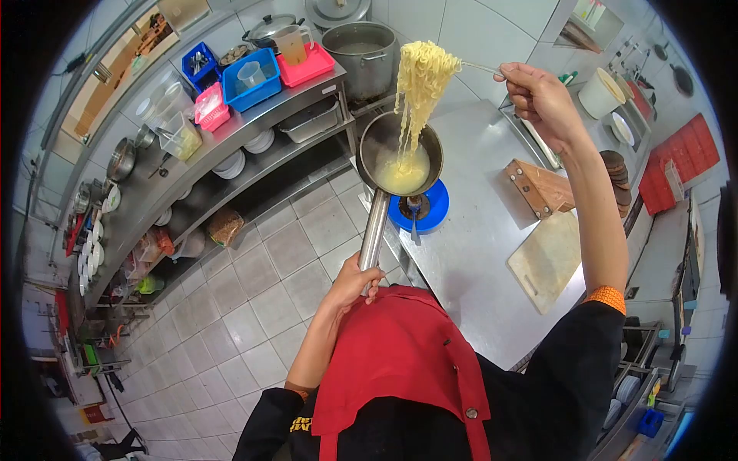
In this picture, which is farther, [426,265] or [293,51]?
[293,51]

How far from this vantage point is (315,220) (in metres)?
1.525

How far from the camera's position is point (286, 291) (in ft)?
4.805

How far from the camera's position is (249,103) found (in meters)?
0.705

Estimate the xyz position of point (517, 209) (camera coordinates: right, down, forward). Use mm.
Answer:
(448, -94, 641)

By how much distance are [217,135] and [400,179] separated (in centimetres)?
78.5

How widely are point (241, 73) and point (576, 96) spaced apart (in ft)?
5.522

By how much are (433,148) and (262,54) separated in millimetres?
857

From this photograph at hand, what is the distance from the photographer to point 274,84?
26.47 inches

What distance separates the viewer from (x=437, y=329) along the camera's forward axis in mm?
364

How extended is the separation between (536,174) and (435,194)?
34.0cm

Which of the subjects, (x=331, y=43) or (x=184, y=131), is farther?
(x=331, y=43)

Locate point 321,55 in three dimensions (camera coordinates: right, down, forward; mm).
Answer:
(-225, -786, 761)

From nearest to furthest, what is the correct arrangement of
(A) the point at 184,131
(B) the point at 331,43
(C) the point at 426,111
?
(C) the point at 426,111, (A) the point at 184,131, (B) the point at 331,43

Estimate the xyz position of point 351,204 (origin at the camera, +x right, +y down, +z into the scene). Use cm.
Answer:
(-15.4, -23.1, 154.5)

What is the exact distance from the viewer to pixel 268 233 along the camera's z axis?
155.1cm

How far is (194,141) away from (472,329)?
117.6 cm

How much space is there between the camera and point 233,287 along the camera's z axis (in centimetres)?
146.8

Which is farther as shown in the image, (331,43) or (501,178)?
(331,43)

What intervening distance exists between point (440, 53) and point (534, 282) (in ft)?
2.173

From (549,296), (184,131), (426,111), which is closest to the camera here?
(426,111)

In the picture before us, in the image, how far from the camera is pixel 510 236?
62.3 centimetres

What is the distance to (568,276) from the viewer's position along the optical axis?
0.590m
